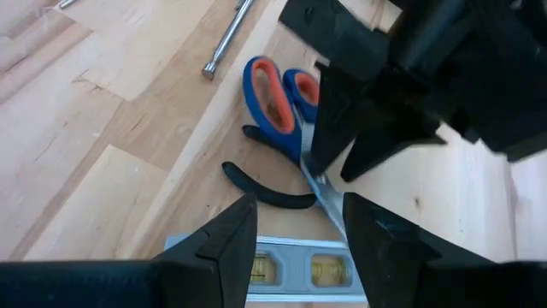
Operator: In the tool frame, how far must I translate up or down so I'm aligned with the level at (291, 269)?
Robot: 8.3 cm down
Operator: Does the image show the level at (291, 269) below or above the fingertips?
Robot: Below
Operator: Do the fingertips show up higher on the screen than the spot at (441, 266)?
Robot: Yes
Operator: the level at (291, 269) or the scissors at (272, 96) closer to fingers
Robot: The level
